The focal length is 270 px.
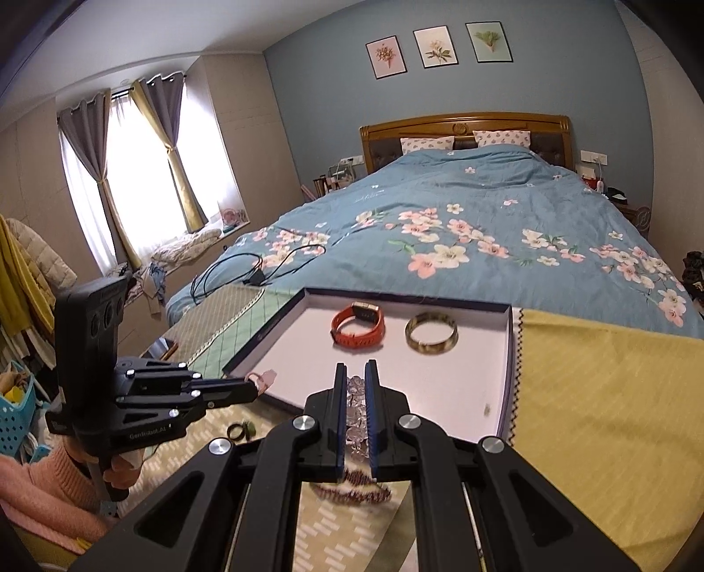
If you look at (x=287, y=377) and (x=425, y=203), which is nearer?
(x=287, y=377)

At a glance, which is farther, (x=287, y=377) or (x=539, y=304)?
(x=539, y=304)

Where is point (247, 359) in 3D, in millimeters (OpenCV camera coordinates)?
(-137, 70, 326)

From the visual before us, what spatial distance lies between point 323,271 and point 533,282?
0.475m

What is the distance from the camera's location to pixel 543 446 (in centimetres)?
16.3

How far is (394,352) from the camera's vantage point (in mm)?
303

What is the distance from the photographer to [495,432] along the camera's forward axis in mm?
191

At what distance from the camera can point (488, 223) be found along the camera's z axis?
29.90 inches

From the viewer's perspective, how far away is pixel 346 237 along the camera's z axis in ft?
2.582

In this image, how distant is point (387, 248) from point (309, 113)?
2526mm

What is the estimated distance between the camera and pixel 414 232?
69.0 centimetres

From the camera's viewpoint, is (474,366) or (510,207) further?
(510,207)

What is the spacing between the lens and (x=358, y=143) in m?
2.267

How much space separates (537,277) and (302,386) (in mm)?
500

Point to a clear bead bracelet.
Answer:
(355, 409)

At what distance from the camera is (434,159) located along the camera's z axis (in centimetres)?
165.9

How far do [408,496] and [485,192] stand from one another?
1205 millimetres

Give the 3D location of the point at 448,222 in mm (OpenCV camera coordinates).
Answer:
(288, -249, 763)
